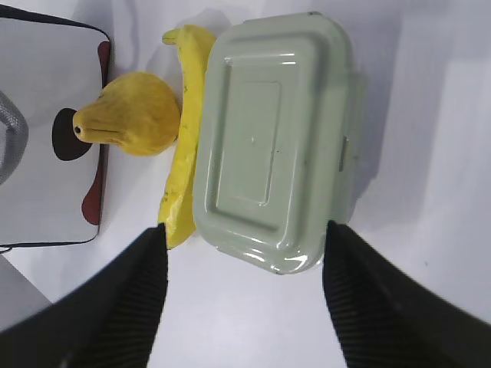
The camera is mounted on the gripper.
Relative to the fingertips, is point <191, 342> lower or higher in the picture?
Lower.

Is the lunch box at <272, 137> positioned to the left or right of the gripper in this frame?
Right.

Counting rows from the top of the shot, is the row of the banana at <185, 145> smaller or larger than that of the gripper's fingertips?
Smaller.

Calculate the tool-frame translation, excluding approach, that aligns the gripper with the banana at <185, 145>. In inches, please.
1.7 inches left; 1.2 inches down.

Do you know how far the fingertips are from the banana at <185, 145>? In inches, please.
Approximately 7.3 inches.

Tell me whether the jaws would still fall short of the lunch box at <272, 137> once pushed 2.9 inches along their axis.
Yes.

